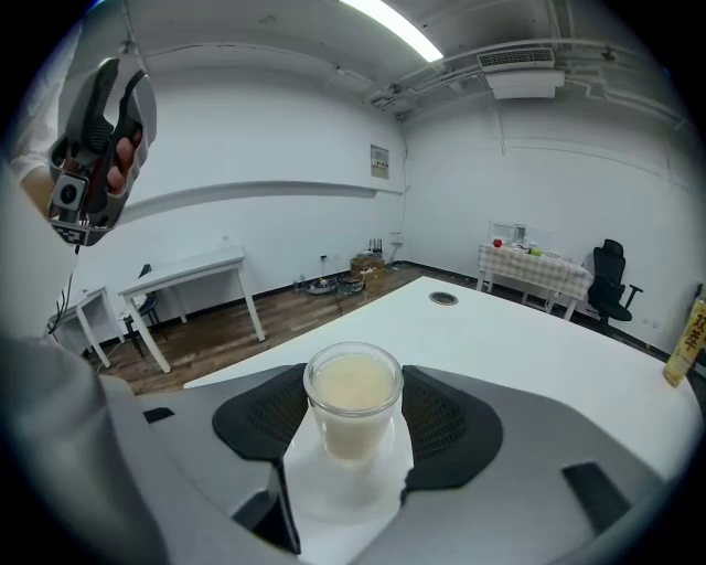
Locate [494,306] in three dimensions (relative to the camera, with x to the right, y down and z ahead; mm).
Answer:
(312, 47, 302)

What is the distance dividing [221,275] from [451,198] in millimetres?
3511

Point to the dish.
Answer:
(346, 490)

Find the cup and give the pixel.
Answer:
[354,396]

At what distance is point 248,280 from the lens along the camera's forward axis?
76.64 inches

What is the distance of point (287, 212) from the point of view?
198.6 centimetres

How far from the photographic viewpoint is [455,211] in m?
2.357

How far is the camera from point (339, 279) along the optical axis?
2568 millimetres

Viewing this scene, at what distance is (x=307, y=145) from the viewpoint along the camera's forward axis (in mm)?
1727

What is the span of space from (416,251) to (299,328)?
264.3cm

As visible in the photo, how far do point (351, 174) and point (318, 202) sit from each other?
0.672 m

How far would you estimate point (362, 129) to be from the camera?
80.30 inches

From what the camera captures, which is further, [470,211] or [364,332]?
[470,211]

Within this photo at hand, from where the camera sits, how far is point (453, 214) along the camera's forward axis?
94.08 inches

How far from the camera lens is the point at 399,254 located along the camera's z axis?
3.450 meters

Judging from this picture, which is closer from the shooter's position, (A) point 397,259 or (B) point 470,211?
(B) point 470,211

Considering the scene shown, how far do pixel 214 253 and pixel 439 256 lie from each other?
332.0 centimetres

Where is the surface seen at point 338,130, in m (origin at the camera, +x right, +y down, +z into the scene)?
(-0.217, -2.190, 1.858)
